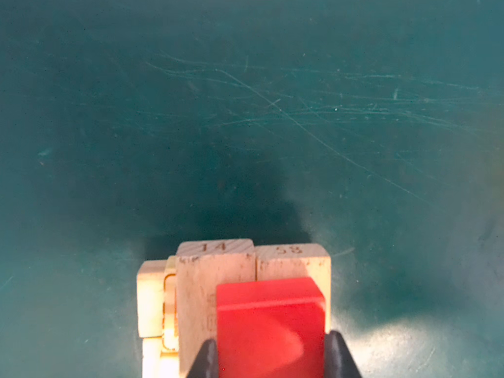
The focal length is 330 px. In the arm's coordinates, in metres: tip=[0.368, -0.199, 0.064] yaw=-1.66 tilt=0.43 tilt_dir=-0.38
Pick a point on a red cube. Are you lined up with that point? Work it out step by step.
Red cube: pixel (270, 314)
Going straight down, the gripper lands at: (263, 350)
Offset right in the image ≈ 0.002 m
Offset up in the image ≈ 0.011 m
Image right, in the arm's axes = (cos(yaw), sin(yaw)) = (cos(-1.66), sin(-1.66)) = (-0.089, -0.996)
Image up, in the arm's axes = (-sin(yaw), cos(yaw)) = (0.996, -0.089)
Move = offset right × image right + offset up × image up = 0.002 × (-0.089, -0.996) + 0.011 × (0.996, -0.089) = (0.011, -0.003) m
New position = tip + move = (0.368, -0.199) + (0.011, -0.003) = (0.379, -0.202) m
Distance to move = √(0.011² + (-0.003)²) = 0.011 m
Lined up (within 0.02 m)? 0.011 < 0.02, so yes
